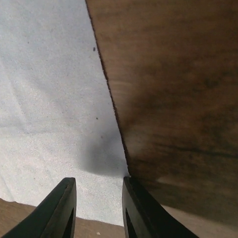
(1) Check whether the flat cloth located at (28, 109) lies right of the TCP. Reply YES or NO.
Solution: NO
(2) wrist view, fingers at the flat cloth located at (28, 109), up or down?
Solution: Direction: up.
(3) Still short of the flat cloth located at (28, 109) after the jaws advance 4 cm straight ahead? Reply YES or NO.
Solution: NO
